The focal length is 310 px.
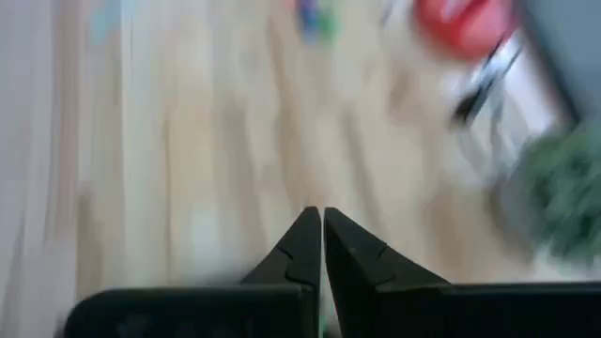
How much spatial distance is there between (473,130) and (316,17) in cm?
26.0

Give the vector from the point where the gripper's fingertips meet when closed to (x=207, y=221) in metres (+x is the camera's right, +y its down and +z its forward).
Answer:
(-0.104, 0.037, 0.204)

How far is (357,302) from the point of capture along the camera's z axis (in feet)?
0.224

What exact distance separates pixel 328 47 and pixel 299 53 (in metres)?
0.042

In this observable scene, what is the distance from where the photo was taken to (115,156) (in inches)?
12.55

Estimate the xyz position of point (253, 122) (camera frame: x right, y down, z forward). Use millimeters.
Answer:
(-53, -51, 356)

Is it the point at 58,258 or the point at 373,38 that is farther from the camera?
the point at 373,38

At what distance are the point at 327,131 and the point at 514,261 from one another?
0.870ft

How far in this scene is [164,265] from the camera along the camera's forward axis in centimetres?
29.4

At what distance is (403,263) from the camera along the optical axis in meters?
0.066

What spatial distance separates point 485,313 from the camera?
0.036 metres

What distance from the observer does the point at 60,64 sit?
0.340m

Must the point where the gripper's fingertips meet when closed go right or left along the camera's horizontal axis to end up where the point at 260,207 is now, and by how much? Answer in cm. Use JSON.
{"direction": "left", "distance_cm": 5.1}

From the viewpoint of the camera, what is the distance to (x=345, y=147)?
1.196ft

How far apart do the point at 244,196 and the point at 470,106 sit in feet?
0.996

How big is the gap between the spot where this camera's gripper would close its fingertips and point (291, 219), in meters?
0.223

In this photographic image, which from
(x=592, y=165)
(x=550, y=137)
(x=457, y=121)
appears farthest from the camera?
(x=457, y=121)

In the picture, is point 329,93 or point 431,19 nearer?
point 329,93

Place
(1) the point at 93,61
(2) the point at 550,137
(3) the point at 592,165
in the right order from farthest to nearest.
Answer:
(1) the point at 93,61 → (2) the point at 550,137 → (3) the point at 592,165

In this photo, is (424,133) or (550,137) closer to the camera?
(550,137)

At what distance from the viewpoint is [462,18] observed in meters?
0.426

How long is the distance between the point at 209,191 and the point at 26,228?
6.69 inches

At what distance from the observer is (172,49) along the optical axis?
0.369 metres

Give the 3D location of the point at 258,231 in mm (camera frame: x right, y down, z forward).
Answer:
(-42, 67, 318)

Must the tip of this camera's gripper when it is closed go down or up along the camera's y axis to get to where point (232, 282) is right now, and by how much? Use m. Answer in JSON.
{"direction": "down", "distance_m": 0.095}

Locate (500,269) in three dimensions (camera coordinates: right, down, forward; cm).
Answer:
(23.0, 11.8, 34.7)

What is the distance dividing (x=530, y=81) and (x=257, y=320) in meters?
0.555
